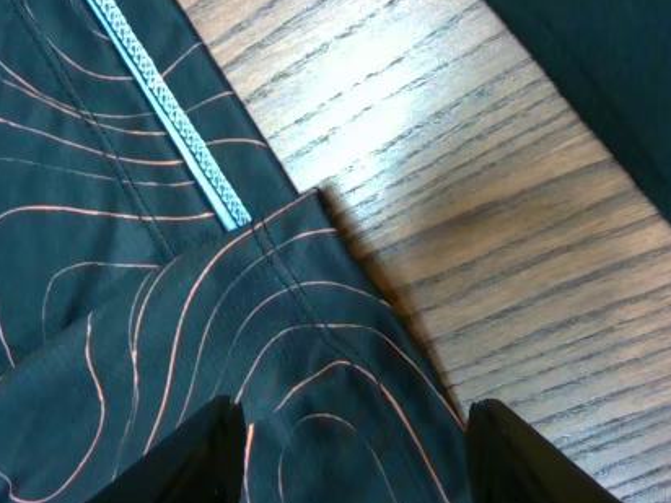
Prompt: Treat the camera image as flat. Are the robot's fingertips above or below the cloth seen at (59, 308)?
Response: Below.

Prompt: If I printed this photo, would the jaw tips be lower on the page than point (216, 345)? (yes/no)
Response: Yes.

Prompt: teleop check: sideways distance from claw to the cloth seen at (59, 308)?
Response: Left 8.8 centimeters.

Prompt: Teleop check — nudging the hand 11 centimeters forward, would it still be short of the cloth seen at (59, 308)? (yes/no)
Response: No.

